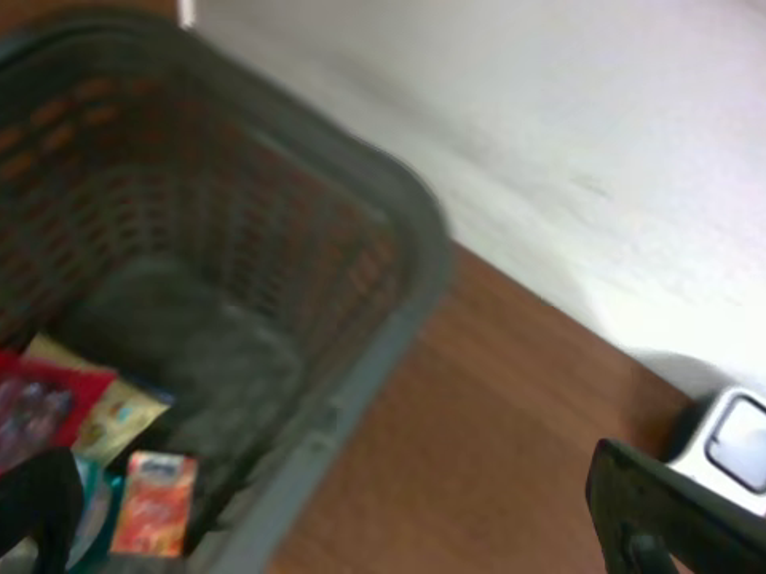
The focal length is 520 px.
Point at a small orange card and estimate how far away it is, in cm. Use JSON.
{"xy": [161, 472], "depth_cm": 41.8}
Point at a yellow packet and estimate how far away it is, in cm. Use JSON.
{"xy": [125, 412], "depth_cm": 41.7}
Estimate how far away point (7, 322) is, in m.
0.421
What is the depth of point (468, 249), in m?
0.679
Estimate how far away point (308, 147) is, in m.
0.330
